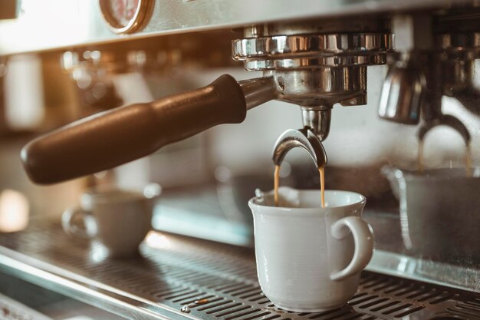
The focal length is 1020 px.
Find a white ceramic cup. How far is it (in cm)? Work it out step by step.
Position in the image: (310, 247)
Edge pixels: (305, 190), (316, 310)
Span in pixels = sqrt((316 - 305)**2 + (310 - 190)**2) = 121 px
Physical span ~ 6.7 cm
Depth = focal length * physical span / span in pixels = 1020 * 6.7 / 121 = 56.5 cm
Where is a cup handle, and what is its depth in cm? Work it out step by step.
Position in the image: (360, 245)
Edge pixels: (353, 275), (355, 216)
Span in pixels = sqrt((355 - 353)**2 + (275 - 216)**2) = 59 px
Physical span ~ 3.2 cm
Depth = focal length * physical span / span in pixels = 1020 * 3.2 / 59 = 55.3 cm
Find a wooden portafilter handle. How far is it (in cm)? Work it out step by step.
Position in the image: (133, 132)
Edge pixels: (25, 166), (267, 81)
Span in pixels = sqrt((267 - 25)**2 + (166 - 81)**2) = 256 px
Physical span ~ 12.6 cm
Depth = focal length * physical span / span in pixels = 1020 * 12.6 / 256 = 50.2 cm
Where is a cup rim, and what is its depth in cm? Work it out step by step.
Position in the image: (307, 209)
Edge pixels: (248, 205), (365, 200)
Span in pixels = sqrt((365 - 248)**2 + (205 - 200)**2) = 117 px
Physical span ~ 6.6 cm
Depth = focal length * physical span / span in pixels = 1020 * 6.6 / 117 = 57.5 cm
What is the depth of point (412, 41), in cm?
62.9
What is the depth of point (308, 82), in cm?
54.4
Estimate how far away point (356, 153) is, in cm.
68.6
